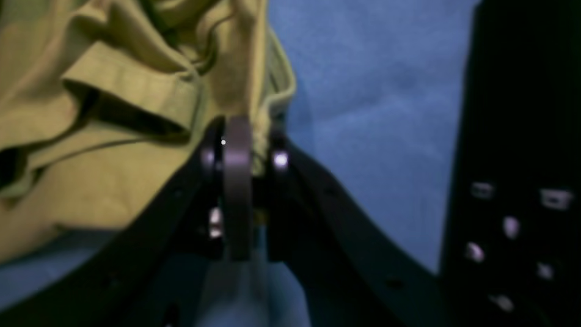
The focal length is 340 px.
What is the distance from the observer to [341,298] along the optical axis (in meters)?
0.068

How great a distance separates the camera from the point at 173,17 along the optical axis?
0.432 feet

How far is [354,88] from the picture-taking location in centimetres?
13.9

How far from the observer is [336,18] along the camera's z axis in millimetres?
143

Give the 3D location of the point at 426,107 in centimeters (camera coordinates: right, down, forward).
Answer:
(5.0, -2.1, 13.1)

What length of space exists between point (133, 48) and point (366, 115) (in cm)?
9.7

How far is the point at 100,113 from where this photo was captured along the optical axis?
13.8 cm

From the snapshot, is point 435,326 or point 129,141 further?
point 129,141

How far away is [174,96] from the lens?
123 mm

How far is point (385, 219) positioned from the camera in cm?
13.2

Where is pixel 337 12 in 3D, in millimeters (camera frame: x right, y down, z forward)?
(19, -63, 143)

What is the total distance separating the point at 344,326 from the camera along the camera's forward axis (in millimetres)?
67

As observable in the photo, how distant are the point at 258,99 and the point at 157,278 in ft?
0.209

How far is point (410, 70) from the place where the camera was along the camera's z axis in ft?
0.439

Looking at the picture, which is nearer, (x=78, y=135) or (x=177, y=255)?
(x=177, y=255)

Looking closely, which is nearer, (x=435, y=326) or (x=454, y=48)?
(x=435, y=326)

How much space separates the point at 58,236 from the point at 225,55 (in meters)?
0.119

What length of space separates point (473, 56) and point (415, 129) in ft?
0.104

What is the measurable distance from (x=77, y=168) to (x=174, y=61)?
65 mm

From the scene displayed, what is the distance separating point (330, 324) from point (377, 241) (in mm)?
22

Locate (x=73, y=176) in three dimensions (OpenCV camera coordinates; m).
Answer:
(-0.095, 0.006, 0.137)
